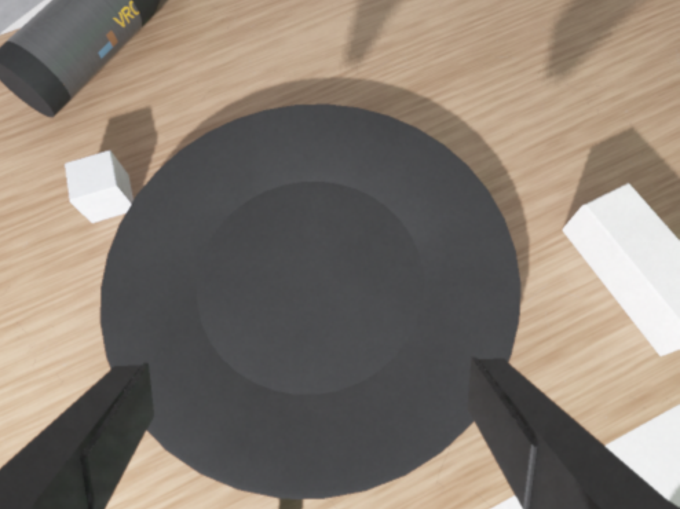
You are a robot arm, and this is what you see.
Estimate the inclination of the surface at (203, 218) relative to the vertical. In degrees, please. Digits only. 69
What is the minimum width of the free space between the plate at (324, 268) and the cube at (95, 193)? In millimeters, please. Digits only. 7
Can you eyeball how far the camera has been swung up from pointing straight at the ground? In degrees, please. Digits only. 24
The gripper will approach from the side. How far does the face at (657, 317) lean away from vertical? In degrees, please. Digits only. 0
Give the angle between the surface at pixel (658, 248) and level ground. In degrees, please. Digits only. 0
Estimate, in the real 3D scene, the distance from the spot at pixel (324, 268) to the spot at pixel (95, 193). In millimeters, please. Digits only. 125
